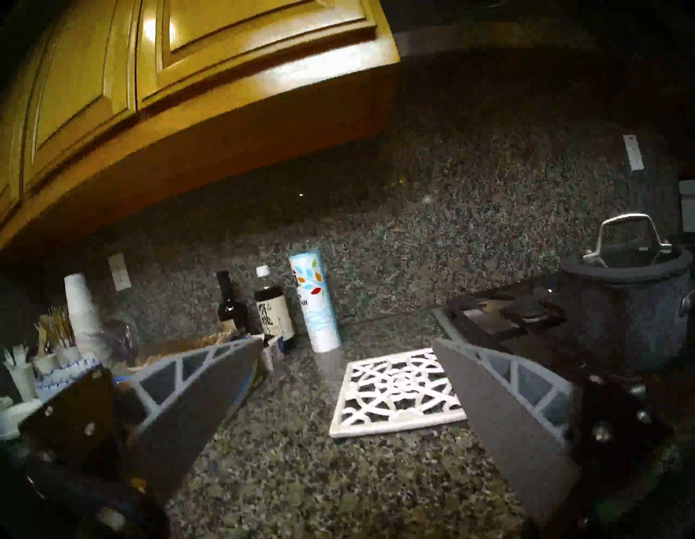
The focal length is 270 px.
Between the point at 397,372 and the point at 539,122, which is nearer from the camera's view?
the point at 397,372

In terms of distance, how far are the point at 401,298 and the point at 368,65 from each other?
50.5cm

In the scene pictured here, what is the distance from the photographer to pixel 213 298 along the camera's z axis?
0.711m

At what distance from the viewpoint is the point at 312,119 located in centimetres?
49.0

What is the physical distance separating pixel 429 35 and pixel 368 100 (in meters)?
0.277

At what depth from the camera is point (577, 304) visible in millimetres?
240

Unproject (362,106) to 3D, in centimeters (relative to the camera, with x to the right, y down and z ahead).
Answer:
(3.1, -31.7, 48.8)

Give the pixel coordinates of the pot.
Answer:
(632, 319)

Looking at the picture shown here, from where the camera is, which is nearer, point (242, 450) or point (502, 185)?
point (242, 450)

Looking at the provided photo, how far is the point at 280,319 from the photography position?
596 millimetres

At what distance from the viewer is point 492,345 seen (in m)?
0.354

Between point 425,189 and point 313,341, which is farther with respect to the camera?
point 425,189

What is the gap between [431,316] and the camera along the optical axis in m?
0.615

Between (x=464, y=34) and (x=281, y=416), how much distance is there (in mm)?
866

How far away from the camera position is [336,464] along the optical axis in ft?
0.816

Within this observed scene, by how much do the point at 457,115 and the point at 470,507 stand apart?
29.28 inches

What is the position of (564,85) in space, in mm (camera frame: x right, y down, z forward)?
(602, -509, 572)

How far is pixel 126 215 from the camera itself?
2.293ft
